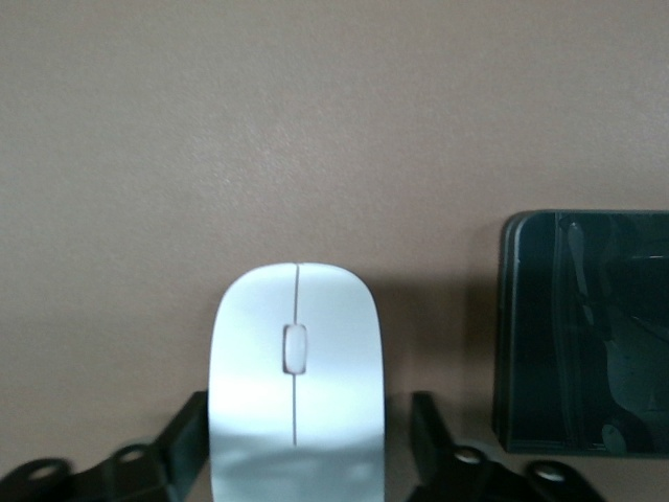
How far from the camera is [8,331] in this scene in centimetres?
16.1

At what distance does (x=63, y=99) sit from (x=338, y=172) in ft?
0.359

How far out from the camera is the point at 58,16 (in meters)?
0.153

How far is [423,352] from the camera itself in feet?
0.512

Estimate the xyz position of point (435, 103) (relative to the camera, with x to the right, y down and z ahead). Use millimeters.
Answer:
(36, -57, 150)

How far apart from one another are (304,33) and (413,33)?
4.0cm

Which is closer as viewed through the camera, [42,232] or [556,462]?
[556,462]

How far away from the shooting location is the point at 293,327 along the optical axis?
0.136m

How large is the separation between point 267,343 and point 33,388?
0.105 m

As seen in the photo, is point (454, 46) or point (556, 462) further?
point (454, 46)

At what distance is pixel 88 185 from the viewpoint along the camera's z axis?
0.512 feet

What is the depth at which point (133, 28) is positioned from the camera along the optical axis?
15.2cm

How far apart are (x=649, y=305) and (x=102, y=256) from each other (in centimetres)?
19.9

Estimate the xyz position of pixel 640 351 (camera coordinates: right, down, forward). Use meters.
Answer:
(0.103, 0.033, 0.136)

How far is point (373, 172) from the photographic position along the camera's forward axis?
152mm

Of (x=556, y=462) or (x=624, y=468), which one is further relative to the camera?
(x=624, y=468)

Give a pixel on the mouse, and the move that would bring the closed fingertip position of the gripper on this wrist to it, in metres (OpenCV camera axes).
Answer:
(295, 377), offset (-0.004, -0.022, -0.030)

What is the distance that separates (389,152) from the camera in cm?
15.2
